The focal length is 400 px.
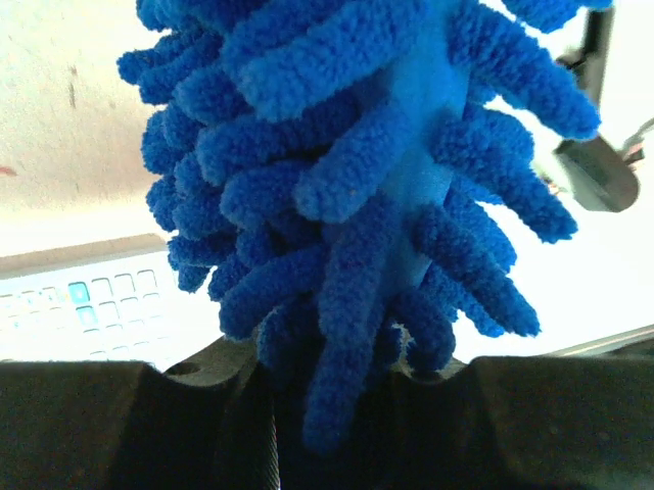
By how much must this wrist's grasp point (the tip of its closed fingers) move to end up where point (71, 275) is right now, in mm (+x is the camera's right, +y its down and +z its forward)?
(-123, -3, 45)

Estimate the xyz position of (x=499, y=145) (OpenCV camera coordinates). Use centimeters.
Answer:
(3.0, -1.7, 7.0)

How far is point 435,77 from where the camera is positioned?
0.067 metres

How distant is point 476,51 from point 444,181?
0.077ft

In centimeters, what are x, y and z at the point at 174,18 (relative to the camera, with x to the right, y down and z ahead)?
(-3.1, -4.6, 8.1)

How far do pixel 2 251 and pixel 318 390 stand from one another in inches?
7.92

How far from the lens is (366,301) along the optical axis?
0.070 m

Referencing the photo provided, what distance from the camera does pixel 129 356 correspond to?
213mm

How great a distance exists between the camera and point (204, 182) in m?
0.081

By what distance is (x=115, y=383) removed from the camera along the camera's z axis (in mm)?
33

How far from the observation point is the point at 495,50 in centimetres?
6.5

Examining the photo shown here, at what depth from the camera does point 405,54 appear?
0.063m

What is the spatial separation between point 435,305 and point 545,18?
55 mm

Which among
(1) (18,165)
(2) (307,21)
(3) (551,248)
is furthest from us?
(3) (551,248)

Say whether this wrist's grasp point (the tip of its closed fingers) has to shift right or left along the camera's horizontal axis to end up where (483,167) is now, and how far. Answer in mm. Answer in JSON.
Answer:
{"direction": "right", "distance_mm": 29}

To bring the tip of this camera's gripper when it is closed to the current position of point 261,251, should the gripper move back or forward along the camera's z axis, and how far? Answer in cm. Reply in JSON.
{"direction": "back", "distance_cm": 6.8}

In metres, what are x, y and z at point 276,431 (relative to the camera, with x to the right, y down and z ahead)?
(-0.012, 0.044, 0.094)

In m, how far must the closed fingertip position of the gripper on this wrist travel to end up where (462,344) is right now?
0.187

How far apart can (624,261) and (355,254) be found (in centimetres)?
35.5

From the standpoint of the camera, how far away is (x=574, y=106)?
63 mm

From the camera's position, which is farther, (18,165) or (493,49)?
(18,165)

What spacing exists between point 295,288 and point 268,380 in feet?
0.070

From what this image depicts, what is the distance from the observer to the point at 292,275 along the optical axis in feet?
0.254

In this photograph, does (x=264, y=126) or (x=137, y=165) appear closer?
(x=264, y=126)

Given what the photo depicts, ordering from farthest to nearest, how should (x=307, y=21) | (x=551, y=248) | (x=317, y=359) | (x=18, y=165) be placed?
(x=551, y=248) → (x=18, y=165) → (x=317, y=359) → (x=307, y=21)

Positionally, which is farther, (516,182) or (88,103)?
(88,103)

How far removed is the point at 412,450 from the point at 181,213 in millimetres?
62
